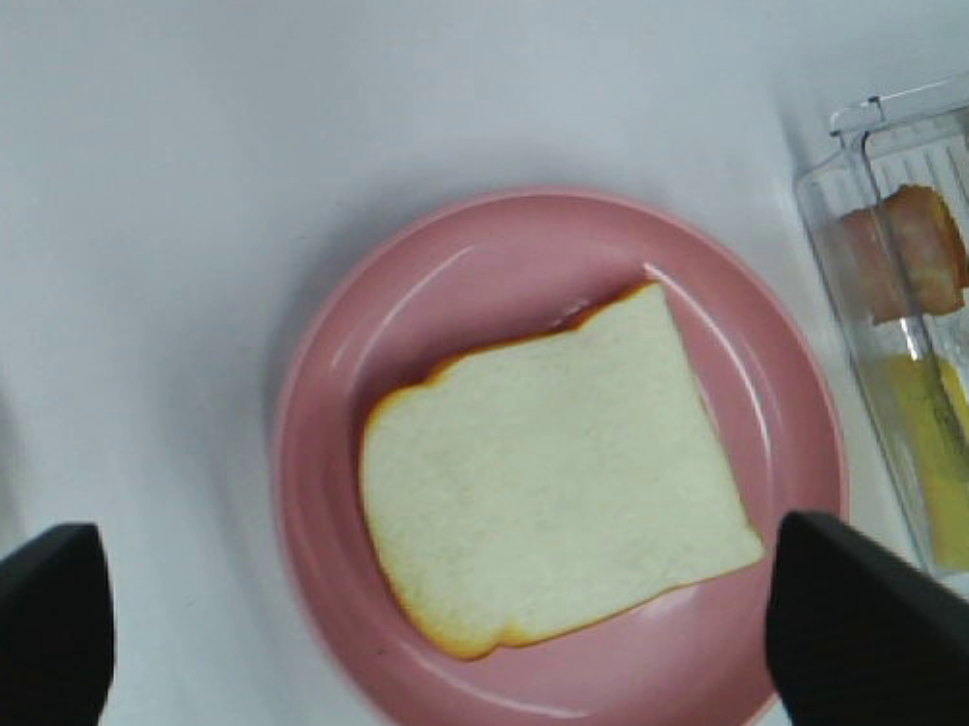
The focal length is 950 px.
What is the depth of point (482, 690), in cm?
33.3
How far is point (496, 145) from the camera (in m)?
0.367
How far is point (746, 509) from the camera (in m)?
0.350
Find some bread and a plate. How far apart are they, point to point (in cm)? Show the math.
Bread: at (549, 474), depth ≈ 32.7 cm
Plate: at (407, 284), depth ≈ 33.8 cm
Offset across the image ≈ 8.3 cm
Depth offset = 33.8 - 32.7 = 1.1 cm
Total distance = sqrt(offset across the image^2 + depth offset^2) = sqrt(8.3^2 + 1.1^2) = 8.4 cm
